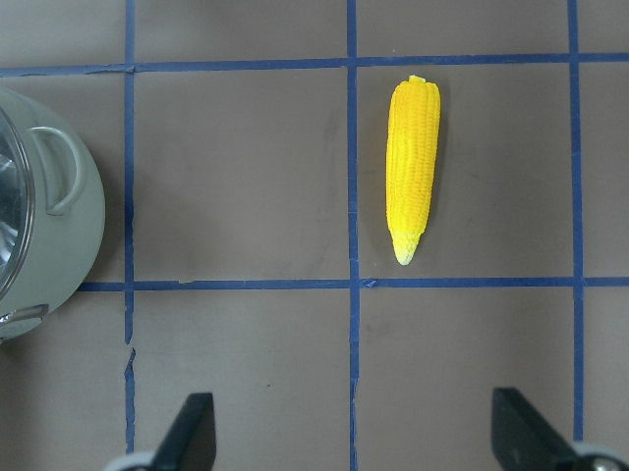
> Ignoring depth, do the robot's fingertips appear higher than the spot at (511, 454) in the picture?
Yes
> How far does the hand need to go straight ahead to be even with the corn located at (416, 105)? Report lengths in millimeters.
295 millimeters
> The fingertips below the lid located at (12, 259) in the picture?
Yes
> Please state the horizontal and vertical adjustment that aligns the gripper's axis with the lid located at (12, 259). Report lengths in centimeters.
24.9 centimeters to the left; 2.0 centimeters up
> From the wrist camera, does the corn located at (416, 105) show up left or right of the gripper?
Right
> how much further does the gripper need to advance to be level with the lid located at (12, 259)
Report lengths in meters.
0.192 meters
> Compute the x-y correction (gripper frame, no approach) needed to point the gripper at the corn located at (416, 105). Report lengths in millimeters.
81 millimeters to the right; 154 millimeters up
